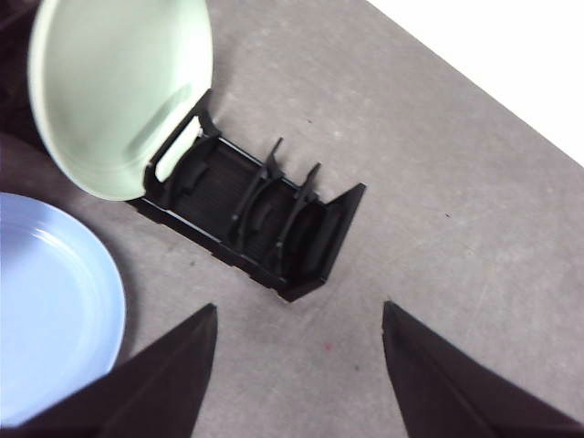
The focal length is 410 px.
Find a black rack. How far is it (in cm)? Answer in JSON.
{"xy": [307, 227], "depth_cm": 43.7}
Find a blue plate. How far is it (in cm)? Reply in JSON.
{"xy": [61, 289], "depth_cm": 32.9}
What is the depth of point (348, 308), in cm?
43.8
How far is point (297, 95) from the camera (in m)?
0.526
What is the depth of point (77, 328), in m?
0.324
